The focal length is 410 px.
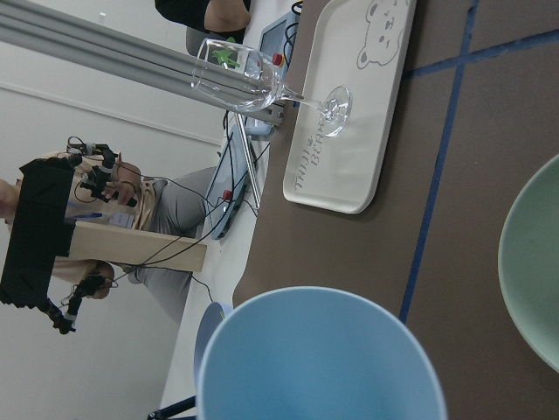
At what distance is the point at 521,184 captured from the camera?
0.310 meters

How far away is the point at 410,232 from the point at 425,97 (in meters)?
0.139

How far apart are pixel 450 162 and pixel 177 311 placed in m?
1.362

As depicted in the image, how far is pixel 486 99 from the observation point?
350 mm

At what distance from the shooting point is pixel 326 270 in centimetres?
51.5

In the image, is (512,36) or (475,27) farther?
(475,27)

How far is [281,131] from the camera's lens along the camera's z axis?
710 millimetres

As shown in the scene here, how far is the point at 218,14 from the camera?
1.338 meters

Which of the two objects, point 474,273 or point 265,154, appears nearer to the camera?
point 474,273

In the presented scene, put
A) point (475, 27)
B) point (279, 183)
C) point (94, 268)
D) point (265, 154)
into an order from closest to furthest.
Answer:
point (475, 27)
point (279, 183)
point (265, 154)
point (94, 268)

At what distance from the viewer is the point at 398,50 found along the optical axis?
1.524ft

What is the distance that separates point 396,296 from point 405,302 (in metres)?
0.014

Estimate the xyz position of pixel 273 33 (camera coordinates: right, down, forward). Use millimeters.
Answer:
(-16, -464, 1057)

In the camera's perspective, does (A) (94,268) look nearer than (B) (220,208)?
No

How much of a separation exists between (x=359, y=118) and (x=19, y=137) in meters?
2.281

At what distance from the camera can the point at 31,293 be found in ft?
3.732

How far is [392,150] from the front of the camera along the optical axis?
44.7cm

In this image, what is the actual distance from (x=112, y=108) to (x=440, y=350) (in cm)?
244.7

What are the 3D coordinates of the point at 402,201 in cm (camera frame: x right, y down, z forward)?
(12.6, -1.1, 42.0)

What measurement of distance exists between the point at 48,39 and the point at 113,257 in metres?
0.789

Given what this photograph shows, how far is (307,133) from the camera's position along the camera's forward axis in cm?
62.5

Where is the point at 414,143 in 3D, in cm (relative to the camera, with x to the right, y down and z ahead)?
(13.8, -7.0, 41.8)

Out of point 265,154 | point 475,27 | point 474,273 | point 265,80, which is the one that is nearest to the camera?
point 474,273
